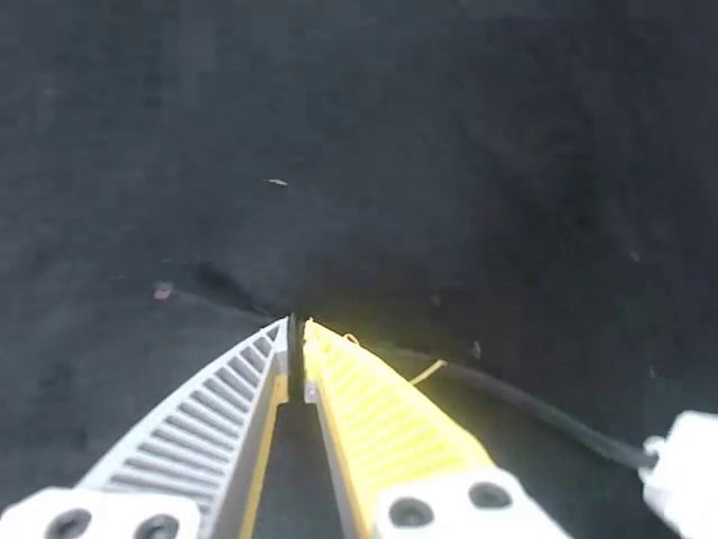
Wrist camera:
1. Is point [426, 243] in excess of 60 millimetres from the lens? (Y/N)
Y.
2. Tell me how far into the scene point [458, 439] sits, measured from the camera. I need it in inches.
Approximately 3.3 inches.
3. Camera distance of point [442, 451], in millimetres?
Approximately 83 millimetres.
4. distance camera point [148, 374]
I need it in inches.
Approximately 4.9 inches.
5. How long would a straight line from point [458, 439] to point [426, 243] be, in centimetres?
Approximately 5.0 centimetres.
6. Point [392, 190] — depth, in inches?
Approximately 4.7 inches.
